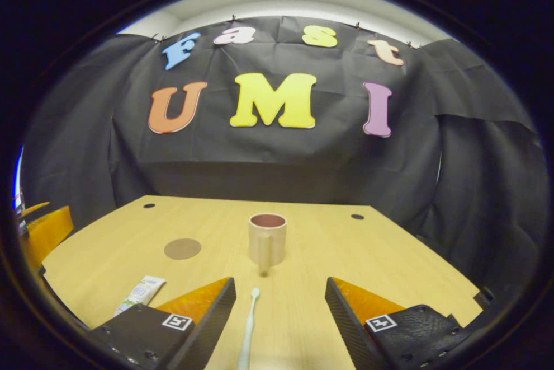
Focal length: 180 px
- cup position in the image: (x=268, y=238)
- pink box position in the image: not in this picture
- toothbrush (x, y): (x=247, y=329)
